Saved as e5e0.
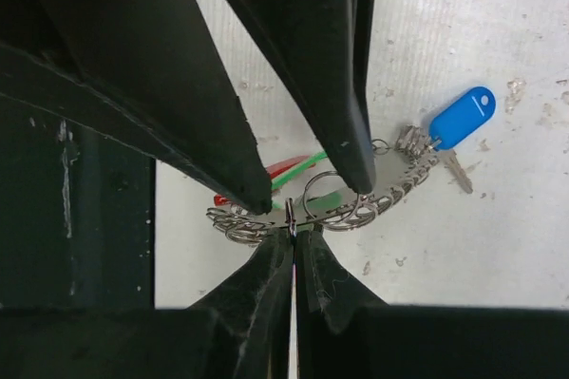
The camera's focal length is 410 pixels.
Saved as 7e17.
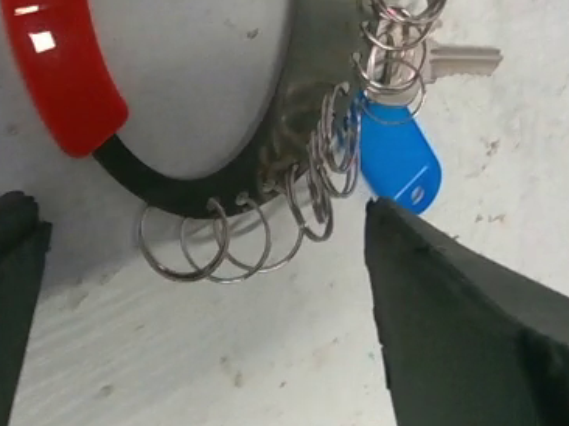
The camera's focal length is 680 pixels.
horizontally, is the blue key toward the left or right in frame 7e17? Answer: right
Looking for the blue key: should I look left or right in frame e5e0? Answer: right
